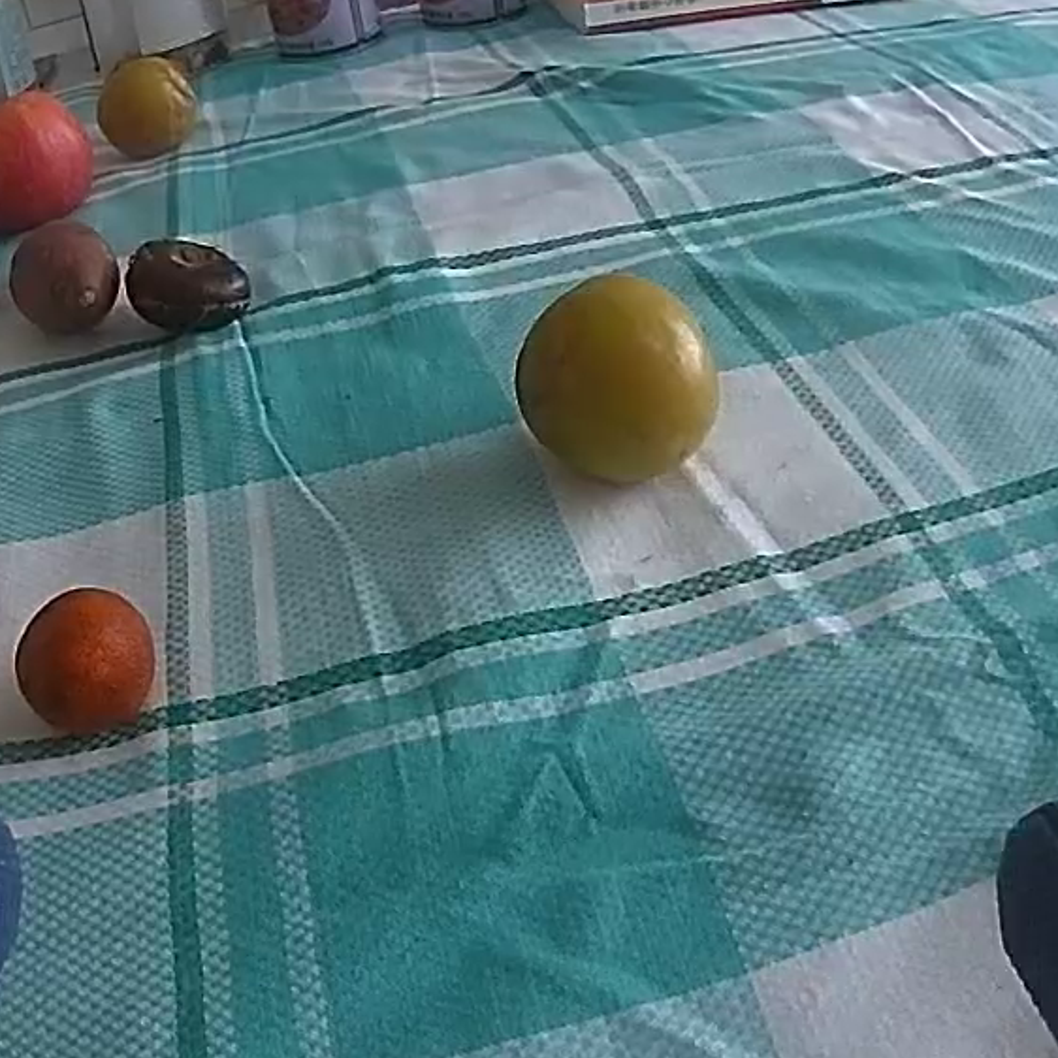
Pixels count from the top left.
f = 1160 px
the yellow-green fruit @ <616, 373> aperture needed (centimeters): 5
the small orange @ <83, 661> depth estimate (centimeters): 23
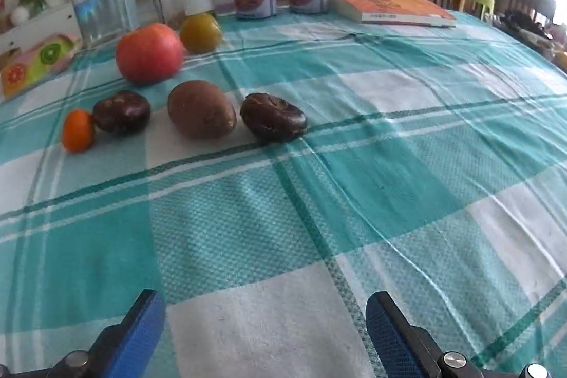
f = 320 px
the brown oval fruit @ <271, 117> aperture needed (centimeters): 4
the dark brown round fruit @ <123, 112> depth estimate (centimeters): 21
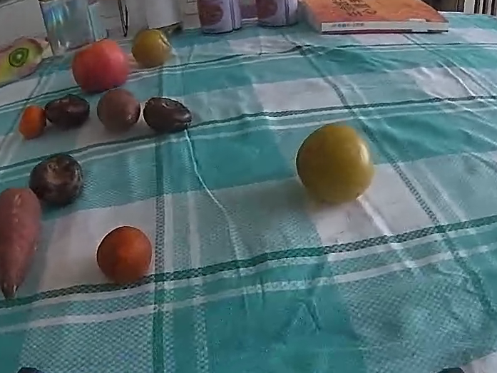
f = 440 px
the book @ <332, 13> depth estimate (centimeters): 56
